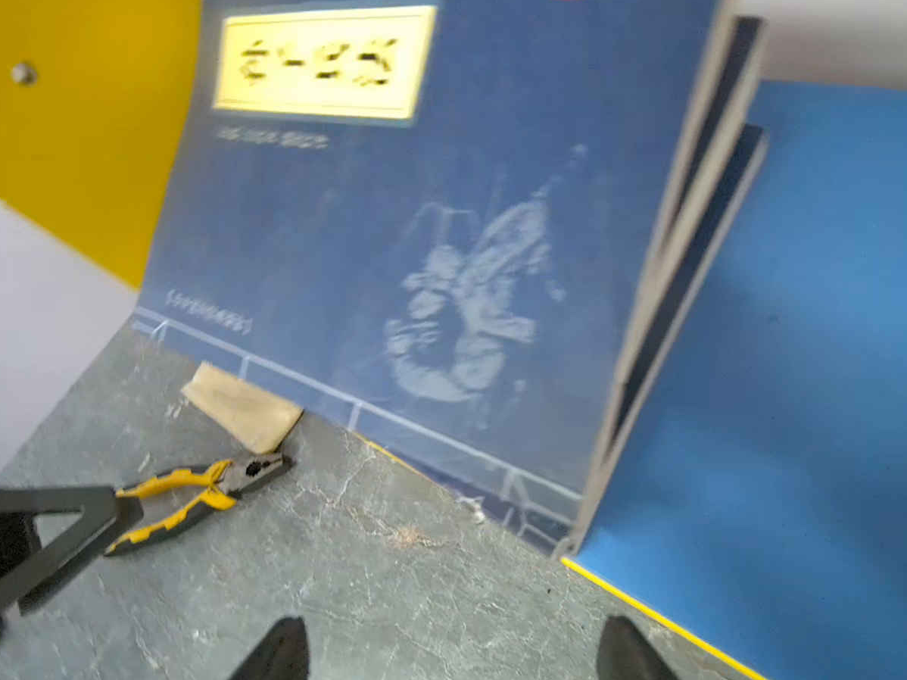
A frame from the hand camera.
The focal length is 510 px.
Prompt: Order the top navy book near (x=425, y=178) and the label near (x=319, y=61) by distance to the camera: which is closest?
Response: top navy book

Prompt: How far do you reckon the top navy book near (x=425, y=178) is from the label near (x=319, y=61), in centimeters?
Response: 6.2

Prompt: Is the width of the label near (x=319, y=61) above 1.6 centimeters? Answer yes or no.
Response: yes

